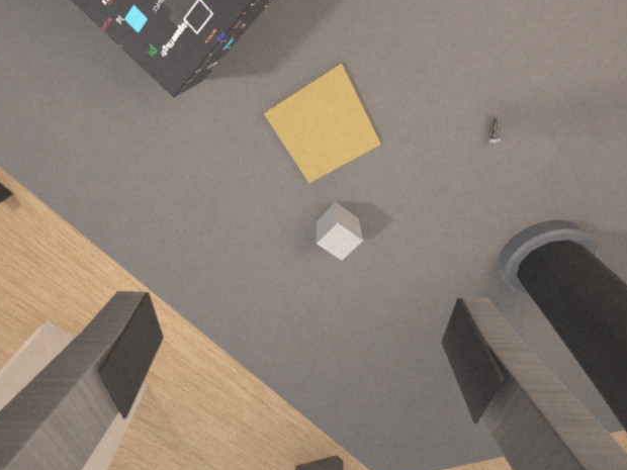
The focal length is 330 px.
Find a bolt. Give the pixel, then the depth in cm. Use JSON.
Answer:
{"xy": [495, 131], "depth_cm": 28.6}

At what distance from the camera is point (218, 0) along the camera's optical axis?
18.5 cm

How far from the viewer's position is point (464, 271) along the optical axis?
1.247ft

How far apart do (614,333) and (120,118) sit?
0.430 metres

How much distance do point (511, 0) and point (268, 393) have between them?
6.796 ft

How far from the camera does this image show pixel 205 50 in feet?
0.650

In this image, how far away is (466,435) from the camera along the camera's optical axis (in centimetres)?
58.8

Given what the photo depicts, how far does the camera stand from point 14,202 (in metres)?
1.250

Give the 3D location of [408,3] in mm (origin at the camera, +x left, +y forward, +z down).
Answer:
(-69, 242, -168)

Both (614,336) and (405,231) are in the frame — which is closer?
(614,336)

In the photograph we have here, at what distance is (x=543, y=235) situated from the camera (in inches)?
12.98

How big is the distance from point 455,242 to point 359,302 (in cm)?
13.4

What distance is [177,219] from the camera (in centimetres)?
34.7

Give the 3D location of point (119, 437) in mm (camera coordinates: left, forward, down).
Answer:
(976, 1649, 1021)

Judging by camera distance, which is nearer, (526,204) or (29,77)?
(29,77)

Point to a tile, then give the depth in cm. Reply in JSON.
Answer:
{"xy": [324, 124], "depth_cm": 28.7}

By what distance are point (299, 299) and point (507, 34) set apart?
12.76 inches

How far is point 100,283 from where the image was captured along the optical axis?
147.5 cm

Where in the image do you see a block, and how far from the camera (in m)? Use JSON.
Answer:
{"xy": [338, 231], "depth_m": 0.304}

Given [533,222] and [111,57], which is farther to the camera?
[533,222]
